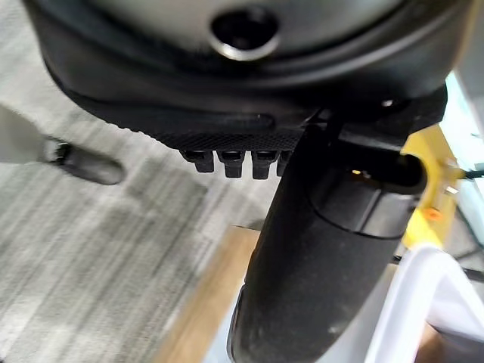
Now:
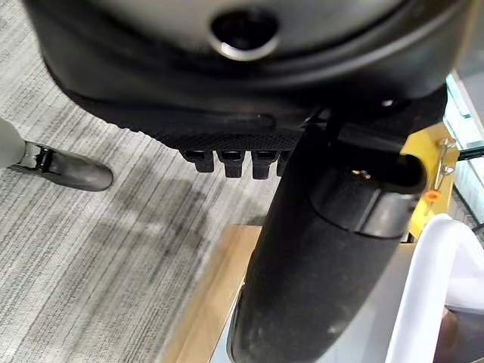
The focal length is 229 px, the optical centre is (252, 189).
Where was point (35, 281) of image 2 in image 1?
[47, 265]
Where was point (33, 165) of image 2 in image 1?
[50, 159]
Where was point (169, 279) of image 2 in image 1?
[170, 273]
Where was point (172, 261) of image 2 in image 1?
[175, 256]
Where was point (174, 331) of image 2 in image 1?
[172, 323]
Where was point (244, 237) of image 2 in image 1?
[245, 239]
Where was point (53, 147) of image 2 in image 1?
[71, 140]
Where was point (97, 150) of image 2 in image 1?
[111, 146]
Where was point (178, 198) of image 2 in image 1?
[184, 197]
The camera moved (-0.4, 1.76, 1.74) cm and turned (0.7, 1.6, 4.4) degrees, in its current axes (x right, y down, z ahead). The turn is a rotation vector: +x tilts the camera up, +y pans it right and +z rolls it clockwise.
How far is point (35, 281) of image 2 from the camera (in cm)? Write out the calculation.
Same point in image 1: (47, 265)
Lens distortion: small
Corrected for the turn = (47, 265) rotated by (-0.7, -1.6, -4.4) degrees = (41, 286)
Parallax in x = 41 − 35 = 6 px, too small to triangulate
Depth by eye ≈ 42.9 cm
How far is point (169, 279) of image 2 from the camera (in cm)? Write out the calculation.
Same point in image 1: (170, 273)
Lens distortion: small
Corrected for the turn = (170, 273) rotated by (-0.7, -1.6, -4.4) degrees = (169, 283)
Parallax in y = 283 − 279 = 4 px, too small to triangulate
Depth by eye ≈ 52.1 cm
